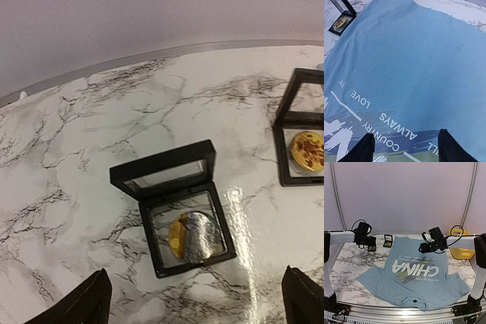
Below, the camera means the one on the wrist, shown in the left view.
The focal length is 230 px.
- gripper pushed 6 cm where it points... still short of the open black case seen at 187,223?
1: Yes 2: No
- 1: Yes
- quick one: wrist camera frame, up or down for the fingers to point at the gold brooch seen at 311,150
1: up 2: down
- 1: up
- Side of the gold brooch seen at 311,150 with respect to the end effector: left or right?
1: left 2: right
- 2: right
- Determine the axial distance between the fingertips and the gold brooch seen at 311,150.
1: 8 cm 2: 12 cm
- 2: 12 cm
